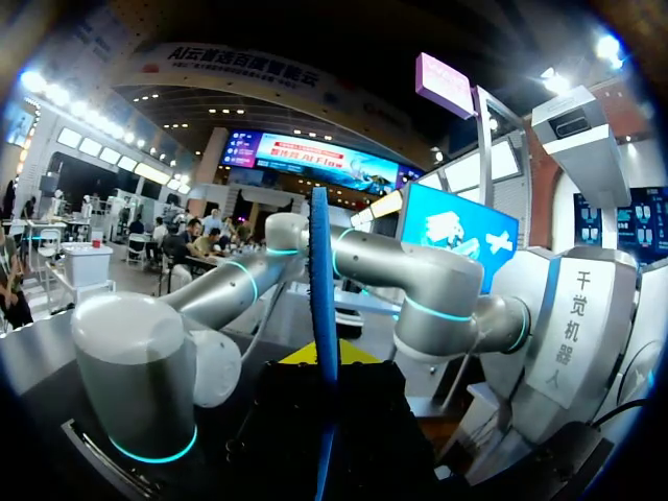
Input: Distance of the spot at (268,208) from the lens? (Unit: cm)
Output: 626 cm.
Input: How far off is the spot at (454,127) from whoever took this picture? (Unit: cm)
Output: 372 cm.
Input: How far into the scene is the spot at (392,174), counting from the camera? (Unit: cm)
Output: 599 cm.
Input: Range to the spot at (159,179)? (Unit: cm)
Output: 482 cm.
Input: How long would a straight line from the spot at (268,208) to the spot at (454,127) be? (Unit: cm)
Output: 541 cm.
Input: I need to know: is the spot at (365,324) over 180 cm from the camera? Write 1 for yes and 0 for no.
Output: 1
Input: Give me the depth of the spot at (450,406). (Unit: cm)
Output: 150 cm.
